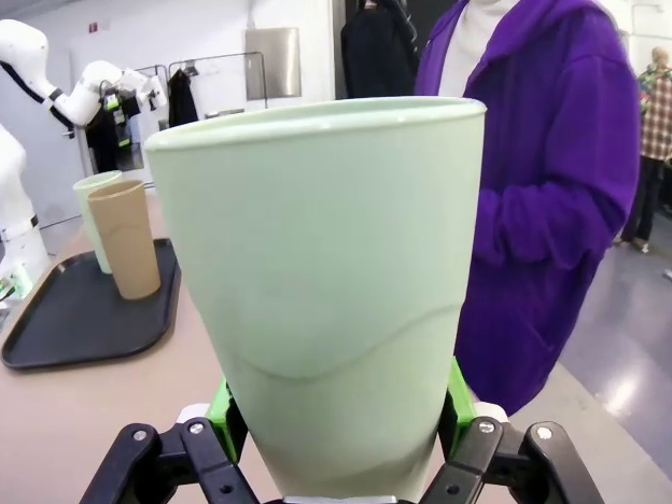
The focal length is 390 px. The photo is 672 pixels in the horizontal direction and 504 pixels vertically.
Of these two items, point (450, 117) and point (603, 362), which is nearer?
point (450, 117)

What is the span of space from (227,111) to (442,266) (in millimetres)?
4230

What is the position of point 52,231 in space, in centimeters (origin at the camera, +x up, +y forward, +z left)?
(24.2, 336.5, 299.4)

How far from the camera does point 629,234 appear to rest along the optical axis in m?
2.685

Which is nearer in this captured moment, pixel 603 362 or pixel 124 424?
pixel 124 424

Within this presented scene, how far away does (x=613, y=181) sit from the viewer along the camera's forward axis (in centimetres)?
38.9

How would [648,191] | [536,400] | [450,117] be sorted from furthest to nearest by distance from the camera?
1. [648,191]
2. [536,400]
3. [450,117]

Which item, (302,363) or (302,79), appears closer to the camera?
(302,363)

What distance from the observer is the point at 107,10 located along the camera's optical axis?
9.762 feet

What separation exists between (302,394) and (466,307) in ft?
1.773

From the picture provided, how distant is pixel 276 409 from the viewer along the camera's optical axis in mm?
90

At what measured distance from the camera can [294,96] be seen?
4.034m

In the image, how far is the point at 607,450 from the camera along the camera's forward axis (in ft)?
3.525

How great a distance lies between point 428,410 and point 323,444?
1.17 inches

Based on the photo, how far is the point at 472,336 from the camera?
585 mm

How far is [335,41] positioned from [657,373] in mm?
4219

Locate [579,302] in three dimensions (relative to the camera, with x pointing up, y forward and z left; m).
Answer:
(-0.077, 0.530, -0.384)

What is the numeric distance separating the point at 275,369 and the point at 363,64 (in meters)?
2.315

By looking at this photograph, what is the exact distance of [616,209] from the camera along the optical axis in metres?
0.401

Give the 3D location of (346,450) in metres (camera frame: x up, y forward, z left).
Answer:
(-0.053, 0.094, -0.003)

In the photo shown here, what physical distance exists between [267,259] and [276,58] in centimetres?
431.2

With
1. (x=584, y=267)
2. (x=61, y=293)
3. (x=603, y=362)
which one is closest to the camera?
(x=584, y=267)

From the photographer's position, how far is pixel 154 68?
11.156 feet
